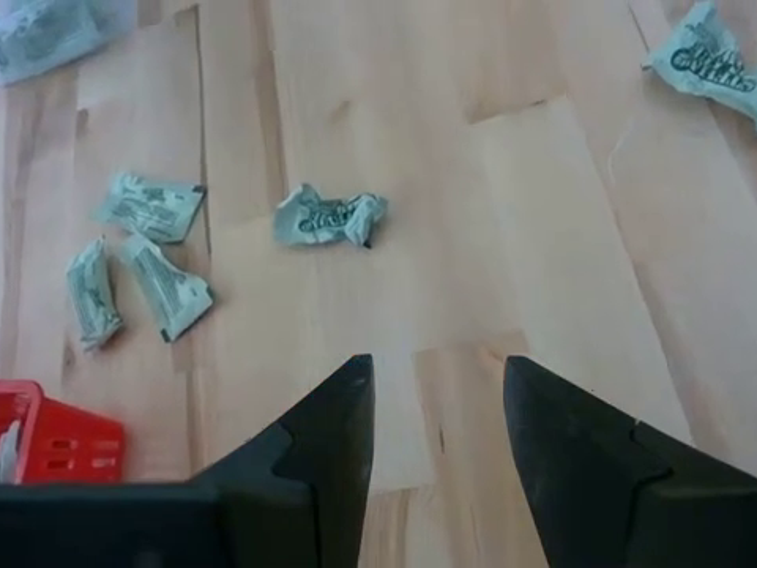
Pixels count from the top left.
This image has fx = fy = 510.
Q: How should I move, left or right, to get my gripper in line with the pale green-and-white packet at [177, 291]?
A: left
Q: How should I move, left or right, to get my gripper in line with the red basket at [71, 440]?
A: left
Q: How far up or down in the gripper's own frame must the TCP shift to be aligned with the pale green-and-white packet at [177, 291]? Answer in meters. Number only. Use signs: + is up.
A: -0.026
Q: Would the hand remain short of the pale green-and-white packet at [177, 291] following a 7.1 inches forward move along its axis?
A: no
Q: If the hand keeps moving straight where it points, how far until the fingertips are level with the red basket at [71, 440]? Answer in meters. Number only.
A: 0.064
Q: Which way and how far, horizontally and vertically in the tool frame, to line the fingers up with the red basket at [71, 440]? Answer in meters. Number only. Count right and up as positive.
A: [-0.133, -0.065]
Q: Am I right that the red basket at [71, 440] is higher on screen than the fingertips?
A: no
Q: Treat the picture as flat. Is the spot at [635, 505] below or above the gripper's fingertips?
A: below
